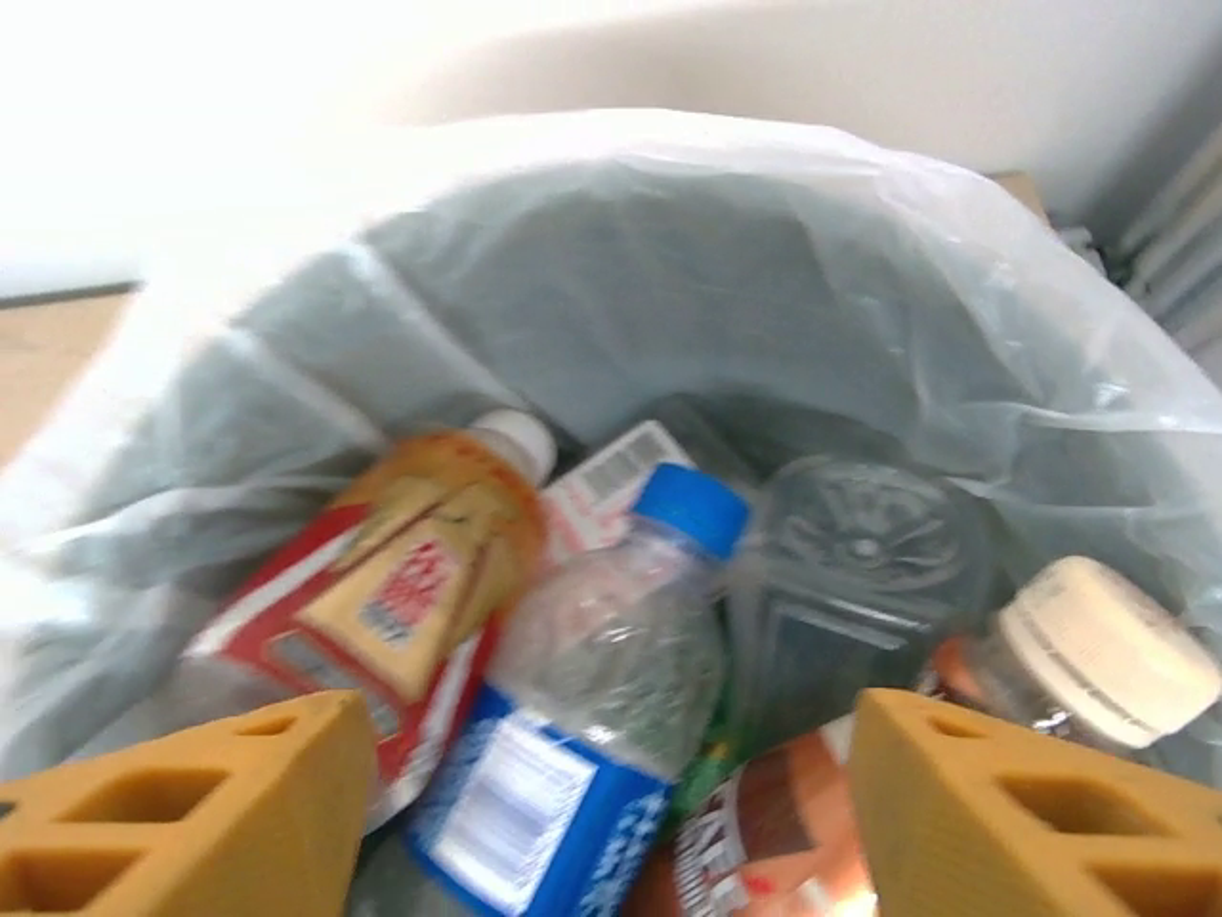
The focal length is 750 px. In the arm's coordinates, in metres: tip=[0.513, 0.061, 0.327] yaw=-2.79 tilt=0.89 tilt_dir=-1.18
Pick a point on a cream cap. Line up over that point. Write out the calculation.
Cream cap: at (1108, 650)
Going straight down, the gripper lands at: (632, 753)
Offset right in the image ≈ 0.083 m
Offset up in the image ≈ 0.015 m
Image right, in the arm's axes = (cos(yaw), sin(yaw)) = (cos(-2.79), sin(-2.79)) = (-0.939, -0.344)
Image up, in the arm's axes = (-sin(yaw), cos(yaw)) = (0.344, -0.939)
Move = offset right · image right + offset up · image up = 0.083 · (-0.939, -0.344) + 0.015 · (0.344, -0.939) = (-0.073, -0.043) m
Goal = tip + move = (0.513, 0.061) + (-0.073, -0.043) = (0.440, 0.018) m
Distance to move = √((-0.073)² + (-0.043)²) = 0.085 m
Lined up to begin with (within 0.02 m)? 0.085 ≥ 0.02, so no
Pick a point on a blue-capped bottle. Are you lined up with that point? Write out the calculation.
Blue-capped bottle: at (611, 669)
Going straight down, the gripper lands at: (632, 753)
Offset right in the image ≈ -0.005 m
Offset up in the image ≈ 0.019 m
Image right, in the arm's axes = (cos(yaw), sin(yaw)) = (cos(-2.79), sin(-2.79)) = (-0.939, -0.344)
Image up, in the arm's axes = (-sin(yaw), cos(yaw)) = (0.344, -0.939)
Move = offset right · image right + offset up · image up = -0.005 · (-0.939, -0.344) + 0.019 · (0.344, -0.939) = (0.011, -0.016) m
Goal = tip + move = (0.513, 0.061) + (0.011, -0.016) = (0.524, 0.045) m
Distance to move = √(0.011² + (-0.016)²) = 0.019 m
Lined up (within 0.02 m)? 0.019 < 0.02, so yes
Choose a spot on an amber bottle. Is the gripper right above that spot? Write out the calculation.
Amber bottle: at (413, 574)
Going straight down, the gripper lands at: (632, 753)
Offset right in the image ≈ -0.052 m
Offset up in the image ≈ 0.039 m
Image right, in the arm's axes = (cos(yaw), sin(yaw)) = (cos(-2.79), sin(-2.79)) = (-0.939, -0.344)
Image up, in the arm's axes = (-sin(yaw), cos(yaw)) = (0.344, -0.939)
Move = offset right · image right + offset up · image up = -0.052 · (-0.939, -0.344) + 0.039 · (0.344, -0.939) = (0.062, -0.019) m
Goal = tip + move = (0.513, 0.061) + (0.062, -0.019) = (0.575, 0.042) m
Distance to move = √(0.062² + (-0.019)²) = 0.065 m
Lined up (within 0.02 m)? 0.065 ≥ 0.02, so no
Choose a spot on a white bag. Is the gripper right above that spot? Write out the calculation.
White bag: at (764, 249)
Going straight down, the gripper lands at: (632, 753)
Offset right in the image ≈ 0.034 m
Offset up in the image ≈ 0.114 m
Image right, in the arm's axes = (cos(yaw), sin(yaw)) = (cos(-2.79), sin(-2.79)) = (-0.939, -0.344)
Image up, in the arm's axes = (-sin(yaw), cos(yaw)) = (0.344, -0.939)
Move = offset right · image right + offset up · image up = 0.034 · (-0.939, -0.344) + 0.114 · (0.344, -0.939) = (0.007, -0.119) m
Goal = tip + move = (0.513, 0.061) + (0.007, -0.119) = (0.520, -0.058) m
Distance to move = √(0.007² + (-0.119)²) = 0.119 m
Lined up (within 0.02 m)? 0.119 ≥ 0.02, so no
